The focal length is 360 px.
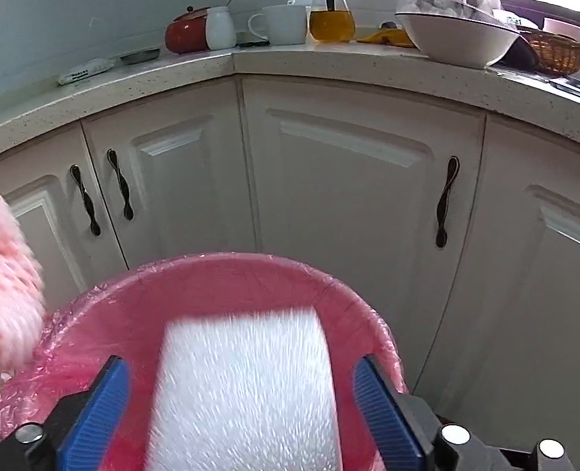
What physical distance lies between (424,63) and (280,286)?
0.293m

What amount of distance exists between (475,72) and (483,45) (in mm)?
34

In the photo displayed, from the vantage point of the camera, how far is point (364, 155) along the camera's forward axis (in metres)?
0.510

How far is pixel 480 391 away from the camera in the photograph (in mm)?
491

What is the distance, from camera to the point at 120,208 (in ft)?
1.846

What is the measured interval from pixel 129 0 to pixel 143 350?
1.087m

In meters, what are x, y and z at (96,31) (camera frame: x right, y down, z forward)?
(-0.547, -0.633, 0.843)

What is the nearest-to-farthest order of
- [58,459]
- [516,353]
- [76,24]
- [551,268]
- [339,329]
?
[58,459] < [339,329] < [551,268] < [516,353] < [76,24]

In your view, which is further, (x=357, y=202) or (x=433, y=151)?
(x=357, y=202)

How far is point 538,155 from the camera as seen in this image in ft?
1.035

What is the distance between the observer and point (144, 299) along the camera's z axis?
272 mm

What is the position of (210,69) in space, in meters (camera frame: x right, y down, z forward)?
(-0.125, -0.285, 0.558)

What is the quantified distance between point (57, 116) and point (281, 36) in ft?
1.533

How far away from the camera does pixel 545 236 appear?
1.124ft

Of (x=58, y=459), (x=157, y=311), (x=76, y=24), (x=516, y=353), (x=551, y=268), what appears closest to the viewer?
(x=58, y=459)

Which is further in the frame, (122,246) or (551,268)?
(122,246)

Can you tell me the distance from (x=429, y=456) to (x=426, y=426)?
0.033 feet

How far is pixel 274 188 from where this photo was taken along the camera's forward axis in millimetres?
703

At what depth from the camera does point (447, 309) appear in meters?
0.502

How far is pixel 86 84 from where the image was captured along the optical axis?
0.555 meters

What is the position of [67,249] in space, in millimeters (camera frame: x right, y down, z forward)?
(-365, 17, 513)

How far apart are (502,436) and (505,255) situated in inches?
13.27
